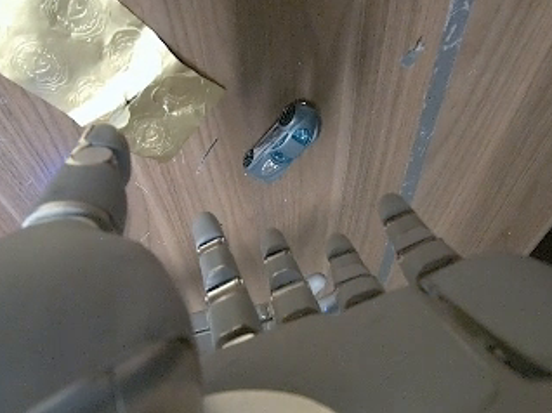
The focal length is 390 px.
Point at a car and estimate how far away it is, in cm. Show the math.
Location: (276, 141)
Edges: (253, 177), (315, 107)
Apparent span = sqrt((315 - 253)^2 + (177 - 107)^2) = 94 px
Real span: about 7.3 cm
Depth = focal length * real span / apparent span = 390 * 7.3 / 94 = 30.3 cm
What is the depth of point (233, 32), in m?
0.249
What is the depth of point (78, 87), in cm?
25.4
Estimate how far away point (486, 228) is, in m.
0.515
